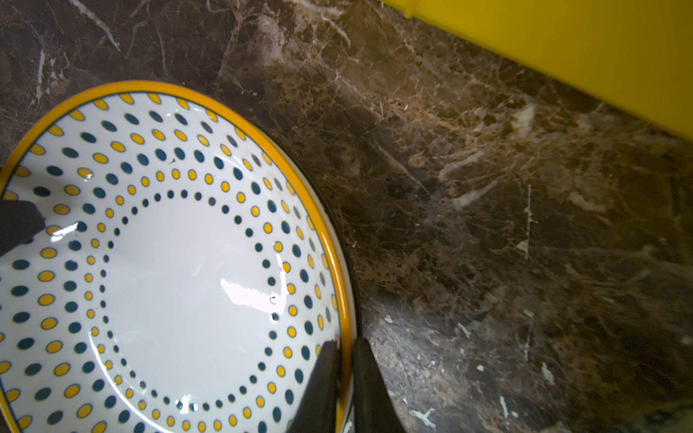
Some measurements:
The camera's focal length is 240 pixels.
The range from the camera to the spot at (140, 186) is 13.8 cm.
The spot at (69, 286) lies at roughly 14.7 cm from the camera.
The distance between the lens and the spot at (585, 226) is 11.4 cm.
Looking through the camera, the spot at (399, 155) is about 13.5 cm away.
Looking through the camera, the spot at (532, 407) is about 12.2 cm away.
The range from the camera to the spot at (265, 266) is 12.7 cm.
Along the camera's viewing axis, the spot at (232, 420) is 13.3 cm out.
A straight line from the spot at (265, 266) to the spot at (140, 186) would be 8.6 cm long.
